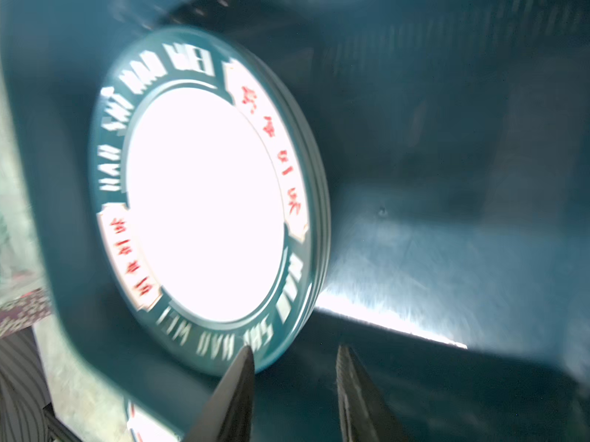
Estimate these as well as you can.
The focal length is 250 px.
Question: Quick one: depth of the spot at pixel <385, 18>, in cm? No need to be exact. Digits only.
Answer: 12

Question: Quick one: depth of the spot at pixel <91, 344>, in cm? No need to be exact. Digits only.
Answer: 20

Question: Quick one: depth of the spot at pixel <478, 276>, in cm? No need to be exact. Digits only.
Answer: 12

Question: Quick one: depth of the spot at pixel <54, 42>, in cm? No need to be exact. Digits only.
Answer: 17

